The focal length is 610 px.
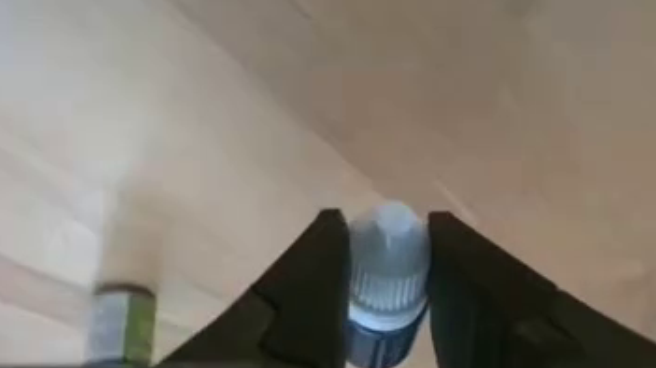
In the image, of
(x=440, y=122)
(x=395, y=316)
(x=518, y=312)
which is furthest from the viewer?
(x=440, y=122)

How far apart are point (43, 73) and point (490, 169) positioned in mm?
98

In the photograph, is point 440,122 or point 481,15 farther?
point 440,122

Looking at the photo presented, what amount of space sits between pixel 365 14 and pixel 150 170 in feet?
0.200

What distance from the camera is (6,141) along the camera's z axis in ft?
0.402

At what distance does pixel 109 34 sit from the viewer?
4.00 inches

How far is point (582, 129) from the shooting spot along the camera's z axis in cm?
13.4

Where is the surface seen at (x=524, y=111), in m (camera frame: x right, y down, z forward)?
(0.042, -0.016, 0.127)

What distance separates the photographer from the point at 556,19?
0.106 meters

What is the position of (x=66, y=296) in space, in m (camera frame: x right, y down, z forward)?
(-0.076, 0.033, 0.181)

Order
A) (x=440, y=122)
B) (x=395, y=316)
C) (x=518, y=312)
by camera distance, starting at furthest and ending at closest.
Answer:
1. (x=440, y=122)
2. (x=395, y=316)
3. (x=518, y=312)

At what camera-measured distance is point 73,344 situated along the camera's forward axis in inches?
8.37

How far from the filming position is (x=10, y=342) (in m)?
0.207

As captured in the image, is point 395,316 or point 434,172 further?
point 434,172

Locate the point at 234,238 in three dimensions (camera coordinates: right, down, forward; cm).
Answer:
(-2.4, 1.4, 16.2)

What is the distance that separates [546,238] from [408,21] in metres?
0.098

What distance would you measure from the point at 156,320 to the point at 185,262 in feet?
0.136

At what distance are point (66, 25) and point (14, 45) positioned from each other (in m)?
0.011

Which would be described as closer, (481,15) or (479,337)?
(479,337)

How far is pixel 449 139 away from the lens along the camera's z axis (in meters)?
0.133

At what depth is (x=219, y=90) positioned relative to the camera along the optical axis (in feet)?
0.377

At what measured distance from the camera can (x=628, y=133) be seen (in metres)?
0.137

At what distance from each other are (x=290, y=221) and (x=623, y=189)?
0.286 feet
